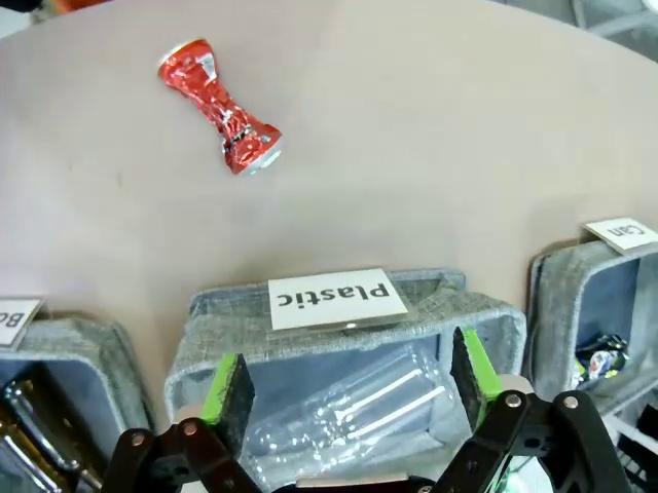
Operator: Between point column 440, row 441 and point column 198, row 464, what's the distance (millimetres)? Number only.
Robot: 391
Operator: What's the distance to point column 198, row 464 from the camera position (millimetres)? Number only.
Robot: 83
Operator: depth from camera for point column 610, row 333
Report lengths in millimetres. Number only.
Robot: 443
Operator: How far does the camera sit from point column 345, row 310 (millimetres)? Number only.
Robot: 293
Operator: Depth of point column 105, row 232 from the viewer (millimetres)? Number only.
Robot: 305
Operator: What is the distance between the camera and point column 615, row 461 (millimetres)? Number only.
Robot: 61
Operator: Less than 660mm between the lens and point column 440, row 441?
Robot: Yes
